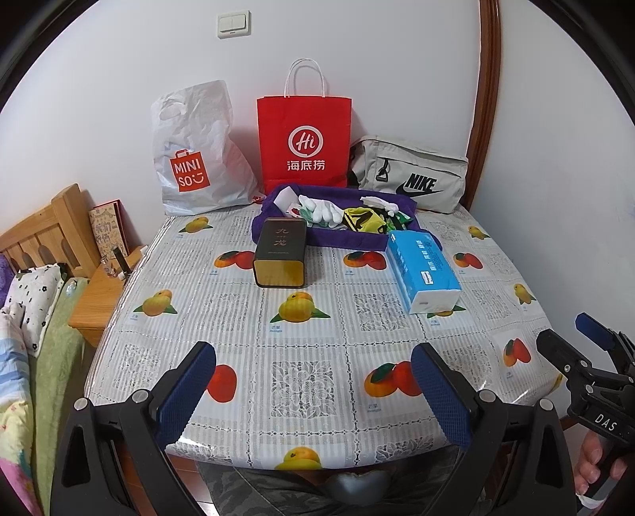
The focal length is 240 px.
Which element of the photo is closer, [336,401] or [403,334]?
[336,401]

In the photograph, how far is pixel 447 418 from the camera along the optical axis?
2.69 inches

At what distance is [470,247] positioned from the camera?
52.0 centimetres

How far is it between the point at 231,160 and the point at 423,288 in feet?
1.580

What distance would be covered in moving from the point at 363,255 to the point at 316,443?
1.142 ft

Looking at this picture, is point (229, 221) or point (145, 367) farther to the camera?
point (229, 221)

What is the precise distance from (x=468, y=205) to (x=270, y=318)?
0.867 meters

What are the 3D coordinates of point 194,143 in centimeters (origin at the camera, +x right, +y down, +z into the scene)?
(-25.6, -28.4, 42.3)

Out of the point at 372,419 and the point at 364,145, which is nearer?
the point at 372,419

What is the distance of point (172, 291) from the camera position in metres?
0.387

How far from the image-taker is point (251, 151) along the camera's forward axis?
2.101 ft

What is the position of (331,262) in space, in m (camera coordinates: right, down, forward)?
(0.034, -0.023, 0.453)

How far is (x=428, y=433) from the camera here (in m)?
0.231

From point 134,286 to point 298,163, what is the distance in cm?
48.1

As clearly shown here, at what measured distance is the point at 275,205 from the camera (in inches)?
19.41

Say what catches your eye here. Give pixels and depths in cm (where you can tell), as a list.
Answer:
- slatted wooden headboard [47,234]
- white light switch [234,24]
- dark wooden trim strip [485,99]: 50.6 cm
- low wooden nightstand [95,305]
- purple cloth [357,238]: 46.8 cm
- table [309,381]: 28.7 cm

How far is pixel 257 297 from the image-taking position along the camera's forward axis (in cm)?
38.8

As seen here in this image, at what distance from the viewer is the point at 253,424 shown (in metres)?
0.242
